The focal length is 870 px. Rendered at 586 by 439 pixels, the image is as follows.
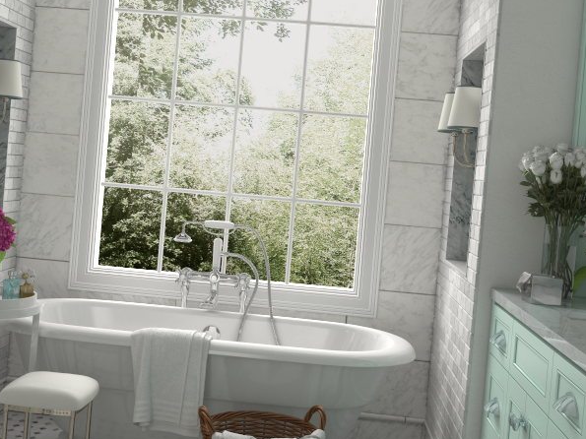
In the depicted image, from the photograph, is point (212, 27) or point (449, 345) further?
point (212, 27)

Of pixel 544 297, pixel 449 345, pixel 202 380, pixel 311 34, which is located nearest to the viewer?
pixel 544 297

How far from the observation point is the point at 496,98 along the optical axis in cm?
382

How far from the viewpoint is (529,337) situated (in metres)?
3.15

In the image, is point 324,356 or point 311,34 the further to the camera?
point 311,34

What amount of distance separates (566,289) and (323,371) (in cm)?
117

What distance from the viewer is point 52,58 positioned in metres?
5.10

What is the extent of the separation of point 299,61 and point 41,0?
5.29 m

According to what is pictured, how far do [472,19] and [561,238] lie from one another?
1483mm

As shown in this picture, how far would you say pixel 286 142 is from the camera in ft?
33.3

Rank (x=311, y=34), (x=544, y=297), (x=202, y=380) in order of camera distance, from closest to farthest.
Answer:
(x=544, y=297) < (x=202, y=380) < (x=311, y=34)

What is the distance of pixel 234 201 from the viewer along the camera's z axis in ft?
33.5

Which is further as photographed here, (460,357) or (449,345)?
(449,345)

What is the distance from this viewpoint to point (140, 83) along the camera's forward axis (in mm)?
10186

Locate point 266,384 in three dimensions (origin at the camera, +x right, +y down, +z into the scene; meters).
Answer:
(-0.13, 0.77, 4.11)

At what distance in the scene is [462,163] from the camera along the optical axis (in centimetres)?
456

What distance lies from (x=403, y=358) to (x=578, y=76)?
1518 mm

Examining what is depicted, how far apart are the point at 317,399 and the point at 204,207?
6.30 meters

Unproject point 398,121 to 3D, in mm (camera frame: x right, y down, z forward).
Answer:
(607, -566, 5041)

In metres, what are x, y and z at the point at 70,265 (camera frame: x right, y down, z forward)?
(-1.32, 0.27, 5.15)

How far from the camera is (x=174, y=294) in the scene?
514 centimetres

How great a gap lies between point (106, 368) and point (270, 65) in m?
6.52

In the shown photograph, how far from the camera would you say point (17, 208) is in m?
5.11
